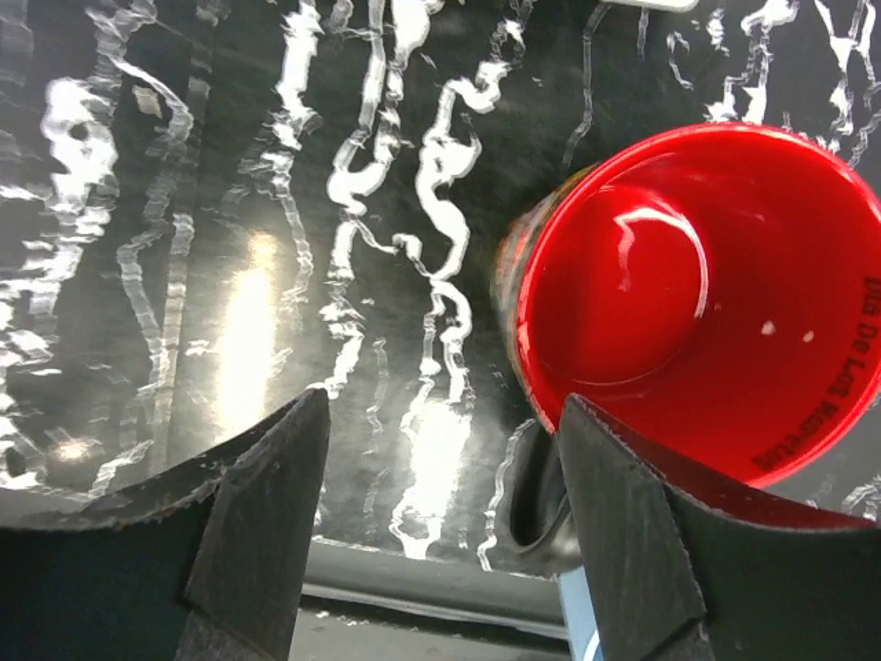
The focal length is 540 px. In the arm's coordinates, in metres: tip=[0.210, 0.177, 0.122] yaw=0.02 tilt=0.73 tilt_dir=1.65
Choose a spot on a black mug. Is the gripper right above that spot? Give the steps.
Black mug: at (688, 303)
Where the gripper would land: (453, 345)
Offset right in the image ≈ 0.098 m
Offset up in the image ≈ 0.022 m
Image right, in the arm's axes = (cos(yaw), sin(yaw)) = (cos(0.02), sin(0.02)) = (1.000, 0.020)
Image up, in the arm's axes = (-sin(yaw), cos(yaw)) = (-0.020, 1.000)
Move = offset right × image right + offset up × image up = 0.098 × (1.000, 0.020) + 0.022 × (-0.020, 1.000) = (0.098, 0.024) m
Target = tip + move = (0.210, 0.177) + (0.098, 0.024) = (0.308, 0.201) m
Length of the move = √(0.098² + 0.024²) = 0.101 m
Lined up (within 0.02 m)? 0.101 ≥ 0.02, so no
